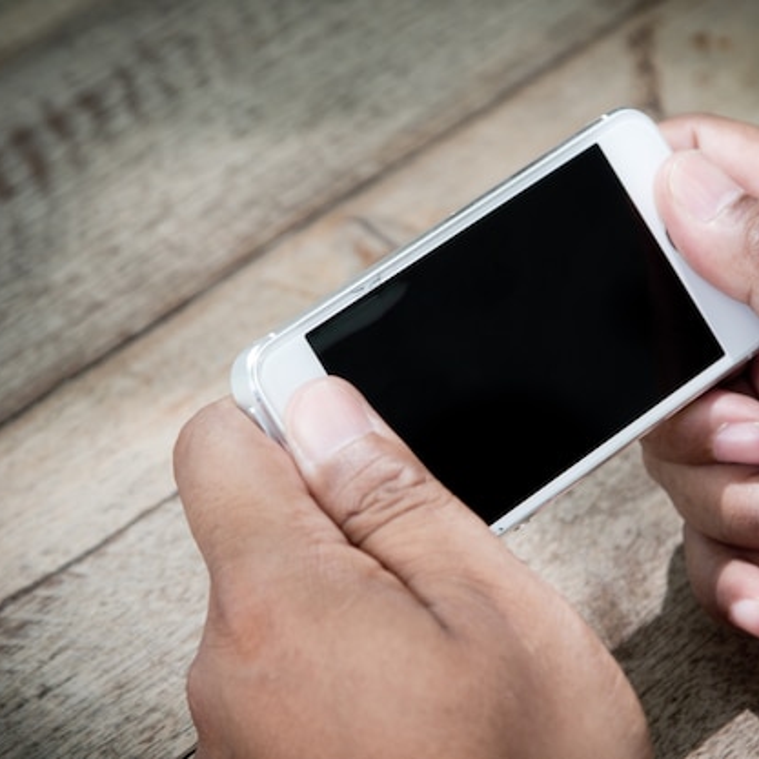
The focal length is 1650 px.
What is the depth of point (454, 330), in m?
0.38
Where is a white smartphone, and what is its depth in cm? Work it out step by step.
Pixel: (523, 330)
Edge pixels: (261, 425), (687, 268)
Apparent size = sqrt((687 - 261)^2 + (425 - 268)^2) = 454 px
Actual size: about 10.6 cm
Depth = focal length * actual size / apparent size = 1650 * 10.6 / 454 = 38.5 cm
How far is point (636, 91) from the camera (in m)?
0.49
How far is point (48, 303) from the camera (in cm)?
45.7
